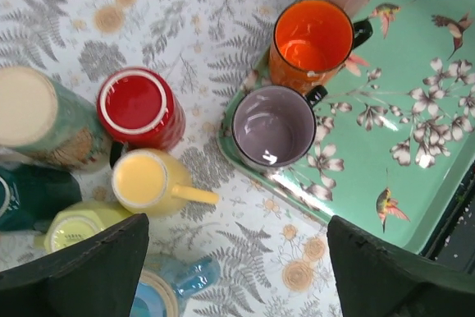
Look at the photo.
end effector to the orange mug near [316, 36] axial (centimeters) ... 31.5
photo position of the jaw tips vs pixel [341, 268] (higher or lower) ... higher
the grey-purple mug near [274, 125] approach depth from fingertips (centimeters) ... 24.3
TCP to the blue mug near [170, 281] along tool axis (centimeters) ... 4.3
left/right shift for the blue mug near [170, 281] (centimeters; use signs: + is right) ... -6.5
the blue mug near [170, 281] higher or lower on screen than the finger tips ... lower
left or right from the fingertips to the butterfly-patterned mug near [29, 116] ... left
